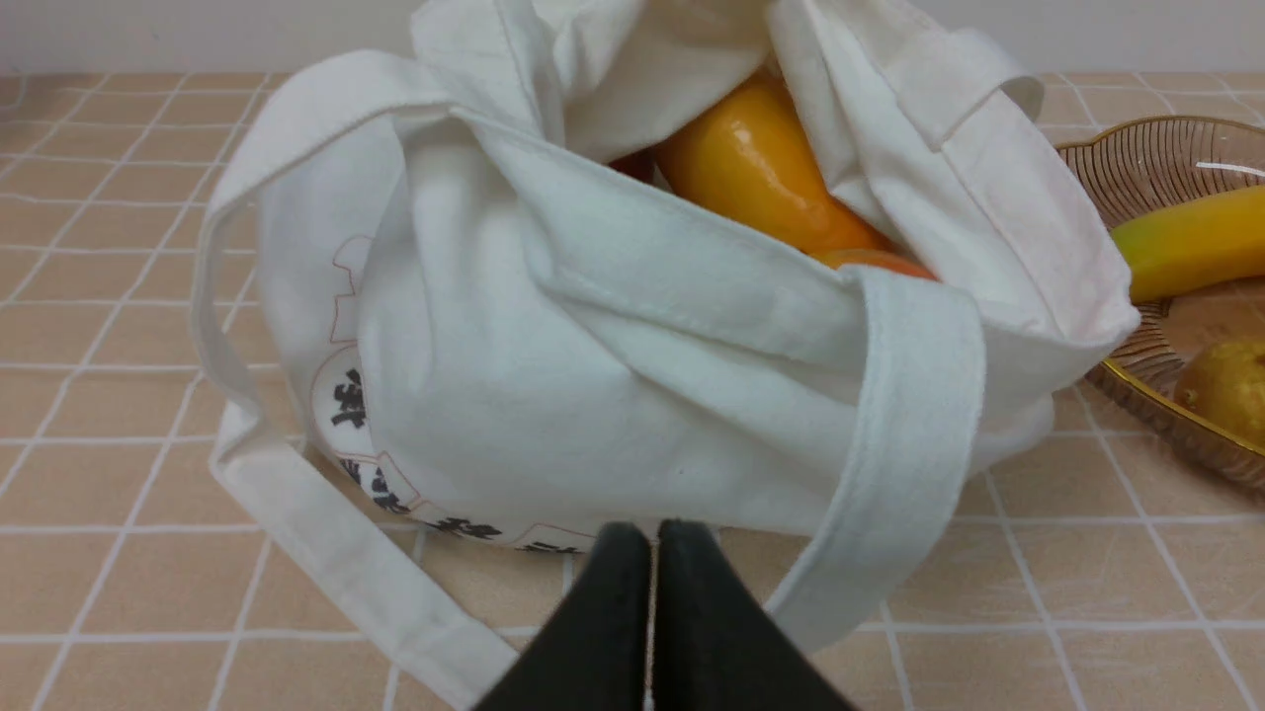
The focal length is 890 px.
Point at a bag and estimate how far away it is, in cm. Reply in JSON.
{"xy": [554, 356], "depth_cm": 23.2}
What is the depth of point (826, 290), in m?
0.214
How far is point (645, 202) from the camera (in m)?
0.207
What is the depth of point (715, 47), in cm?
31.3
